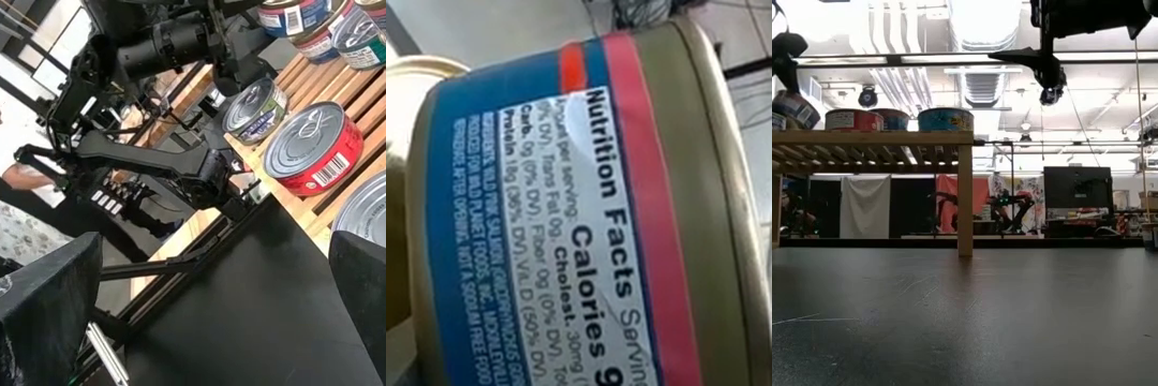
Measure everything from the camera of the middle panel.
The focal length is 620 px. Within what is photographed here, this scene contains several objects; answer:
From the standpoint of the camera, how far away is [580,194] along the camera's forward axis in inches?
3.21

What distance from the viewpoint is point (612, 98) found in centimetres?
8.7

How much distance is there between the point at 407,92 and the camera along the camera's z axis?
13.4 cm

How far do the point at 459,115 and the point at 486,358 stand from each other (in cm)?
3.6

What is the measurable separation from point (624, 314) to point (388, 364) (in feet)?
0.100

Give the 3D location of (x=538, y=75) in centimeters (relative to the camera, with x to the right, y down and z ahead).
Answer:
(-0.6, -1.8, 9.4)

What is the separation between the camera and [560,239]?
8.0 cm

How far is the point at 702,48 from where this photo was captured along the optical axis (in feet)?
0.293

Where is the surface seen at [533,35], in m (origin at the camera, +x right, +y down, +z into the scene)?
(-0.161, -0.545, 2.163)

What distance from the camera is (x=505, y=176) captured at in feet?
0.276

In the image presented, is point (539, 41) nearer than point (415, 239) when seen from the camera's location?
No

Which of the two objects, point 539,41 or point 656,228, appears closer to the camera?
point 656,228

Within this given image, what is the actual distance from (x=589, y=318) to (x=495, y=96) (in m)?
0.036

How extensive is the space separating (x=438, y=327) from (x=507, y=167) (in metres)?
0.024

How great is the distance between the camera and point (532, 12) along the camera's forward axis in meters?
2.179

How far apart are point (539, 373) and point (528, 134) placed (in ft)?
0.107

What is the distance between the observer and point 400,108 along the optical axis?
130 mm

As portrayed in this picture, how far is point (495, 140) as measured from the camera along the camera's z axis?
87mm

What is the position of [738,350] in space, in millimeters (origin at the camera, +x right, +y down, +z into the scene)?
(20, 20, 79)

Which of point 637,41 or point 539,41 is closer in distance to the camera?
point 637,41
